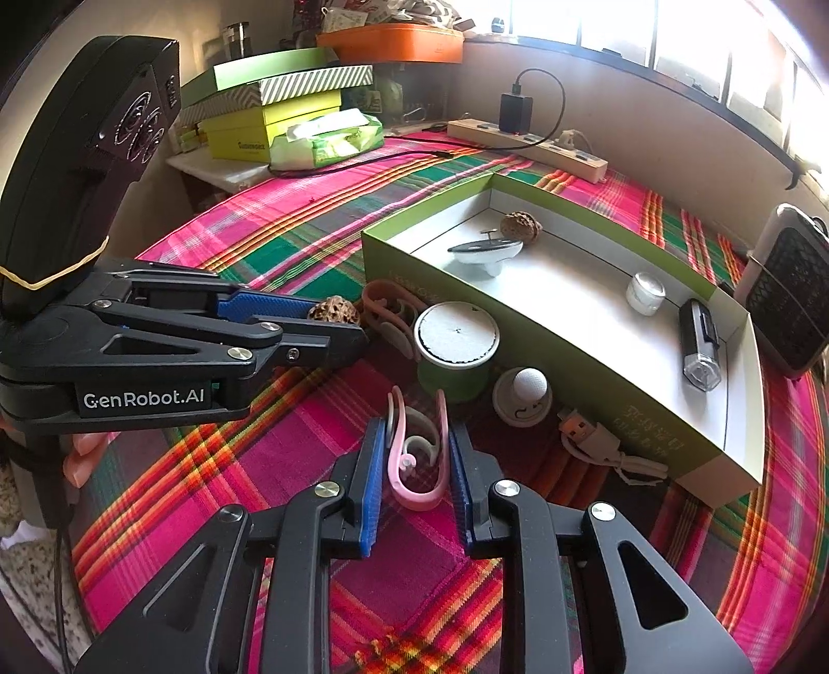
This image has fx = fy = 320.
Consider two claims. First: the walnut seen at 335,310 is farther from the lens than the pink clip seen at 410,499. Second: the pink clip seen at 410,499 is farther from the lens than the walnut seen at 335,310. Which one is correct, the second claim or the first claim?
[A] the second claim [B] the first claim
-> B
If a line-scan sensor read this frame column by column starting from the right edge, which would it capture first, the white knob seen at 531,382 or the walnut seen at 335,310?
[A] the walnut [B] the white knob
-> B
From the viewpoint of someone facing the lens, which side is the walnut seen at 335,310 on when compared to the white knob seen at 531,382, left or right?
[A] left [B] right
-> B
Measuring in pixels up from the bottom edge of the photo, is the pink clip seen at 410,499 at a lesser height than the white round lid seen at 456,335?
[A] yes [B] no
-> A
